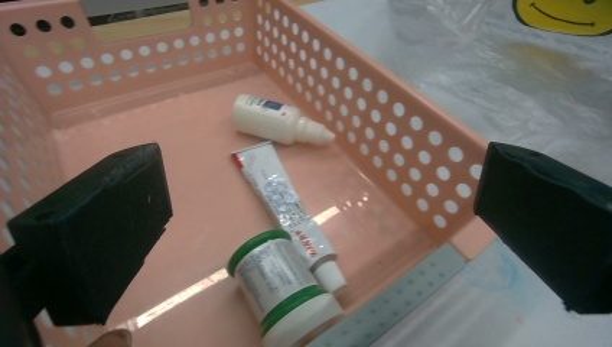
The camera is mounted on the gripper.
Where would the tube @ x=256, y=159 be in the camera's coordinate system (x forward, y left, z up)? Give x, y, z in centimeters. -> (23.9, 3.8, 1.1)
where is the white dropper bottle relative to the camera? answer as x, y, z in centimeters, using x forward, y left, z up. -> (24.2, 3.2, 4.2)
